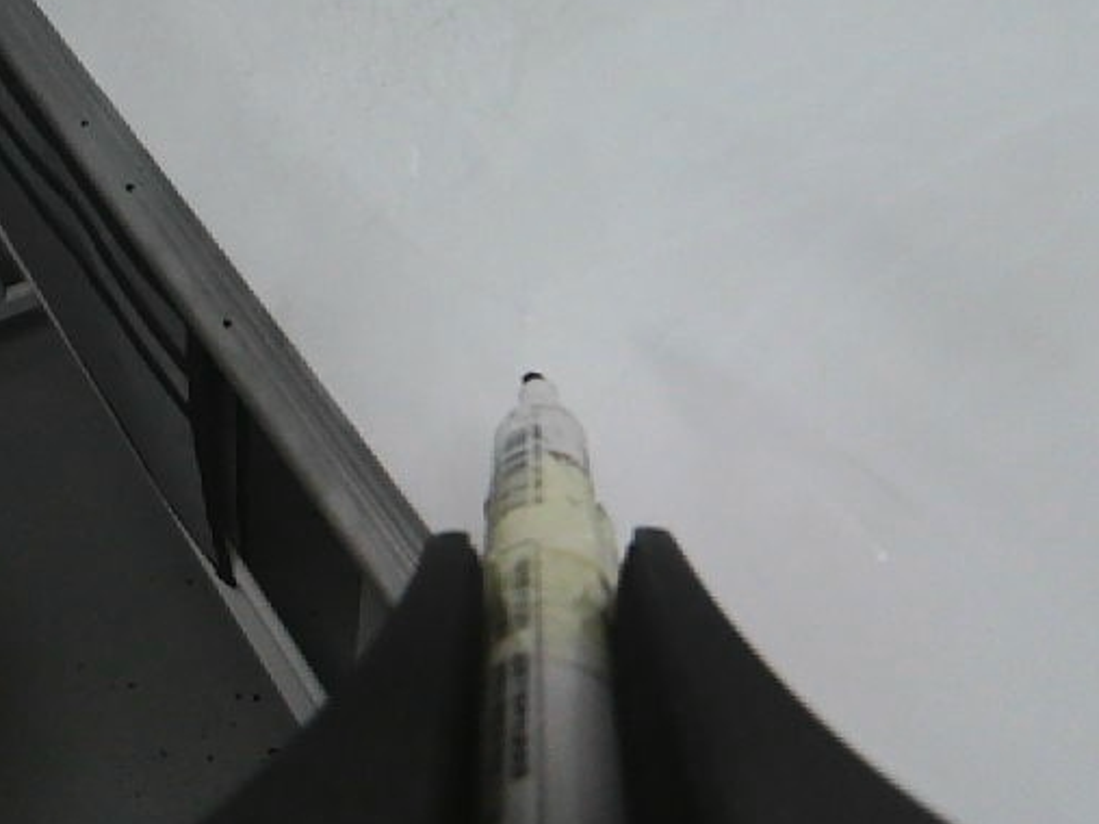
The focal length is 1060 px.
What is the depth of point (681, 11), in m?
0.271
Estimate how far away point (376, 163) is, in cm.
30.2
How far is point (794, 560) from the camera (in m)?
0.235
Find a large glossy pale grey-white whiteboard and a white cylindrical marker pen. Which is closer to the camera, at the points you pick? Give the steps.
Large glossy pale grey-white whiteboard: pixel (816, 142), depth ≈ 25.0 cm
White cylindrical marker pen: pixel (551, 768), depth ≈ 8.5 cm
Compare the depths: 8.5 < 25.0
Closer: white cylindrical marker pen
